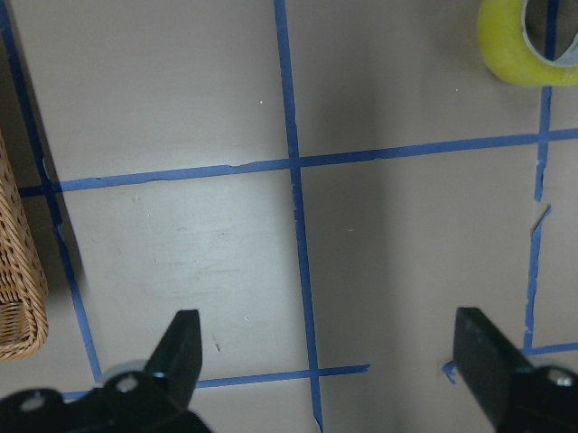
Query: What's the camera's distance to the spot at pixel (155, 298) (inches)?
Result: Depth: 17.5in.
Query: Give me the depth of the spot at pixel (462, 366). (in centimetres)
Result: Estimated at 13.8cm.
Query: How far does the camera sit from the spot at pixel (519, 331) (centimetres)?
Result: Around 46.3cm.
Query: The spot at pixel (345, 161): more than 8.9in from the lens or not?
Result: yes
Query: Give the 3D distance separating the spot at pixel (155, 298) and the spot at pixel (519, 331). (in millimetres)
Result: Around 396mm, point to point.
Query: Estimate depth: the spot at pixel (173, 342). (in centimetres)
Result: Roughly 11.9cm.
